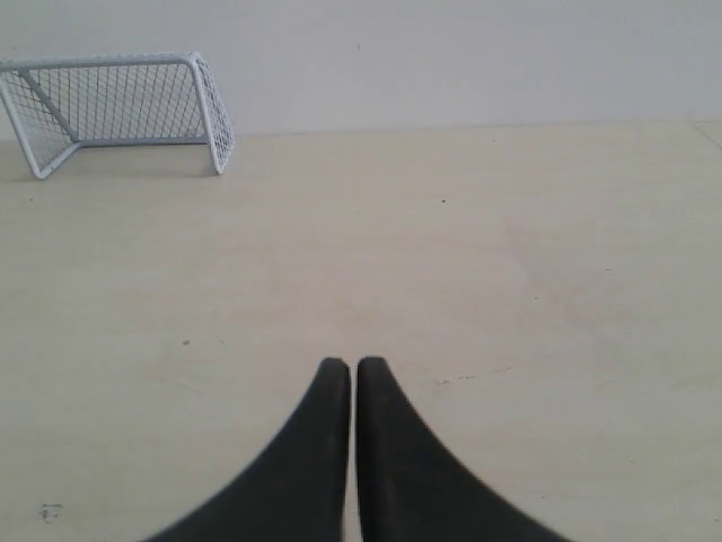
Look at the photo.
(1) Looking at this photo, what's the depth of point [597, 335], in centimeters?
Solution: It's 37.1 centimeters away.
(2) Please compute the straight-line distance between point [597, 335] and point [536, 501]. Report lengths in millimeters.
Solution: Close to 134 millimeters.
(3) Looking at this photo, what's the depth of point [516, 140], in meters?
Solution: Around 0.631 meters.
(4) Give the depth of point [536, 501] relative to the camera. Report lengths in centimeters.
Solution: 27.9 centimeters, roughly.
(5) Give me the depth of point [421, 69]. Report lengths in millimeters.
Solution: Close to 620 millimeters.
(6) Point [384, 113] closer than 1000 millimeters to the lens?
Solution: Yes.
